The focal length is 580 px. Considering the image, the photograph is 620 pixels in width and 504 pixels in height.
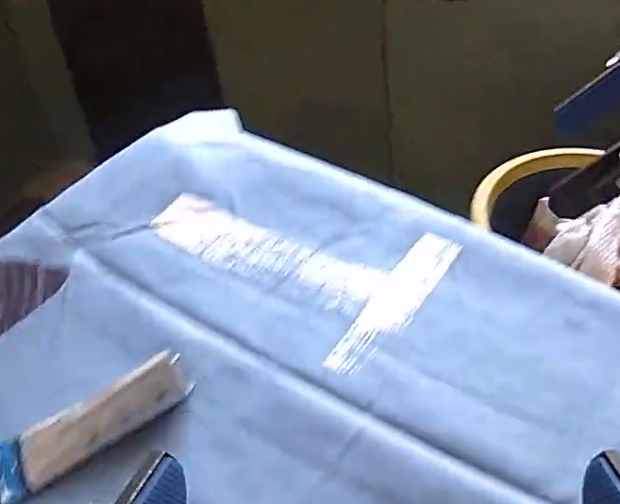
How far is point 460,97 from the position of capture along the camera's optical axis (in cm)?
87.3

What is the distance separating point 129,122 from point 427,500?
1.434m

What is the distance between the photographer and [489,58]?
2.609 feet

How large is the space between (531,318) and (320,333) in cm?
12.4

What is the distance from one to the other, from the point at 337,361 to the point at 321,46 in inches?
30.60

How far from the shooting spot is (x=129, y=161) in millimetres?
463

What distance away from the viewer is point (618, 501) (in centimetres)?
8.9

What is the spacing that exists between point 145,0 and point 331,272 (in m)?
1.024

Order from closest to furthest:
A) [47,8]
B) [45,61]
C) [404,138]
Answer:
[404,138]
[47,8]
[45,61]

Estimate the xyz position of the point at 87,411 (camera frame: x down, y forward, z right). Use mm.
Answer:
(81, 284, -120)

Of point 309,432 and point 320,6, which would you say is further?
point 320,6

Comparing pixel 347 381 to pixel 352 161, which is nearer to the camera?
pixel 347 381

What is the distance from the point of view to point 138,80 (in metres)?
1.349

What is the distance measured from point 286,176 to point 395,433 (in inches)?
9.13

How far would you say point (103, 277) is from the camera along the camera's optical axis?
0.387m

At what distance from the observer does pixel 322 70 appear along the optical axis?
3.294ft

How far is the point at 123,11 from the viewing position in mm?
1208

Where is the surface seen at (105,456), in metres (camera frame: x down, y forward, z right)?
(0.107, 0.288, -0.114)

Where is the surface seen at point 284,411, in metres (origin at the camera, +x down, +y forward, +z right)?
(0.083, 0.295, -0.014)

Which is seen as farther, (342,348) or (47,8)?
(47,8)

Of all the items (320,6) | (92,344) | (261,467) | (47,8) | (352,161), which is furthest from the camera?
(47,8)

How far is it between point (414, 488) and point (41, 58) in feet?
5.590

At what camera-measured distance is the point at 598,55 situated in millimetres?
686
